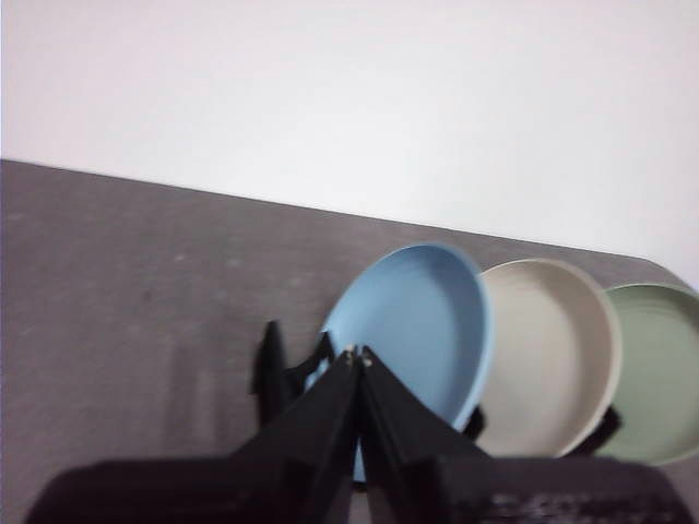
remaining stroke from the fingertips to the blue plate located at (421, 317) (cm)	27.8
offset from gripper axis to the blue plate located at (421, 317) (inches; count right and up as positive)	2.2, -5.0
